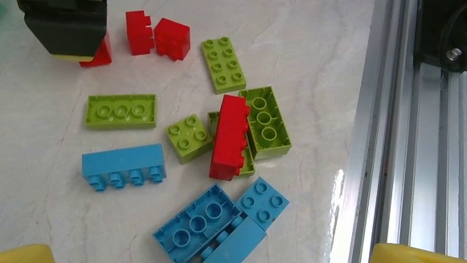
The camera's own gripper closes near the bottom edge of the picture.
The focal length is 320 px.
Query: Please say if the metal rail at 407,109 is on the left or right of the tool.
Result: Measured against the claw, the metal rail at 407,109 lies right.
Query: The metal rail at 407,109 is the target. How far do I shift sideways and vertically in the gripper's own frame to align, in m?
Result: To center the metal rail at 407,109 on the tool axis, the gripper moves 0.203 meters to the right and 0.038 meters down.
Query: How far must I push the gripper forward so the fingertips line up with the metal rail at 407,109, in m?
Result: Along where the gripper points, the separation between its tips and the metal rail at 407,109 is 0.235 meters.
